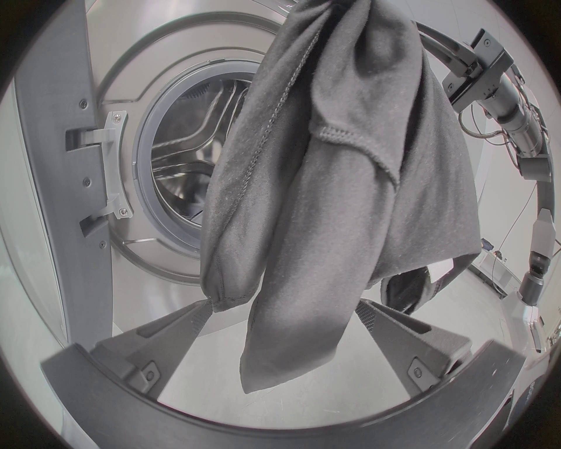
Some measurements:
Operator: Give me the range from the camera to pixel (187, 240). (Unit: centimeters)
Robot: around 22.2 cm
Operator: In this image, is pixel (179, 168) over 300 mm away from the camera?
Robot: yes
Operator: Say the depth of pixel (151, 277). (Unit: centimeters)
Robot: around 19.7 cm
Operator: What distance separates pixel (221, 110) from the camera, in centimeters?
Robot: around 37.4 cm
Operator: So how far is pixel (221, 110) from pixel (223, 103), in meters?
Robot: around 0.024 m
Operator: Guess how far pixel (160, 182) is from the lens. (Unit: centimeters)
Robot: around 38.6 cm
